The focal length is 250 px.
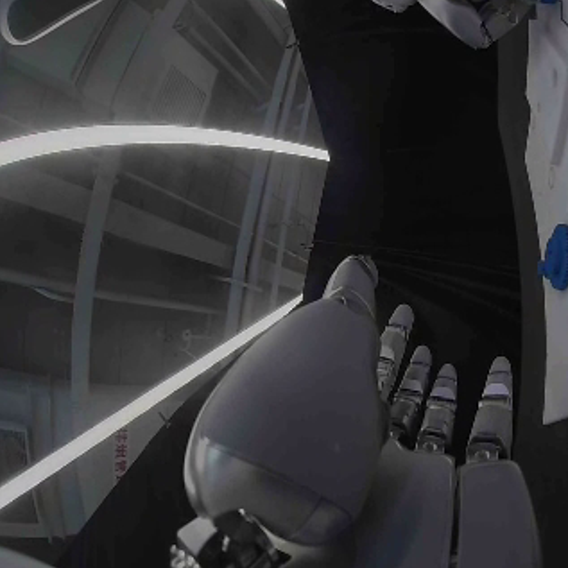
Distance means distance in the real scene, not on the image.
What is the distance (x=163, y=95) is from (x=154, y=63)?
0.29m

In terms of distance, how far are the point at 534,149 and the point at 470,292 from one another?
855 millimetres

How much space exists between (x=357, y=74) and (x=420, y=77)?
378mm

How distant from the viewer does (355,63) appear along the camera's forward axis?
1.12 m

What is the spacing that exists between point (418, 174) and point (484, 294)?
0.71 meters

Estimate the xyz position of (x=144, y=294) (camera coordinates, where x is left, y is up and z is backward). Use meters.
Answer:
(1.282, -0.075, -2.086)

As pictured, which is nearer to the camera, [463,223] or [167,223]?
[463,223]

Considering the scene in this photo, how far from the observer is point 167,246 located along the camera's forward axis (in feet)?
6.98

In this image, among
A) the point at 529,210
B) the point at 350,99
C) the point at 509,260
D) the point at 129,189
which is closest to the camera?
the point at 529,210

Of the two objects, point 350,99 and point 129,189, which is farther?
point 129,189

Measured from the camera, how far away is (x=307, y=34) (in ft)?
3.86

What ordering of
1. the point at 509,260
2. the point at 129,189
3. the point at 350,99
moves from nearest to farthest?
the point at 509,260 → the point at 350,99 → the point at 129,189

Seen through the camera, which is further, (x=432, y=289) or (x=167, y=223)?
(x=167, y=223)

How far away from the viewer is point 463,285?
3.022 feet

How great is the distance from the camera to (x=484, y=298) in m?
0.82

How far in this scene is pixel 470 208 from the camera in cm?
98.6

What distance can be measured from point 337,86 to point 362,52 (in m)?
0.29

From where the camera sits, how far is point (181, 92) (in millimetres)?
2091

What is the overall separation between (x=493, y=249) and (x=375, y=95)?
0.94 meters

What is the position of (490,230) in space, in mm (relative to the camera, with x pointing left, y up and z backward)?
(-976, 215, -894)

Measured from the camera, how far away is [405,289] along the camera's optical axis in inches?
43.31

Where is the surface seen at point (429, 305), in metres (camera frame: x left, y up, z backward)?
(-0.647, -0.078, -0.974)

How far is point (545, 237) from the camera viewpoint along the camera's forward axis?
0.593 ft
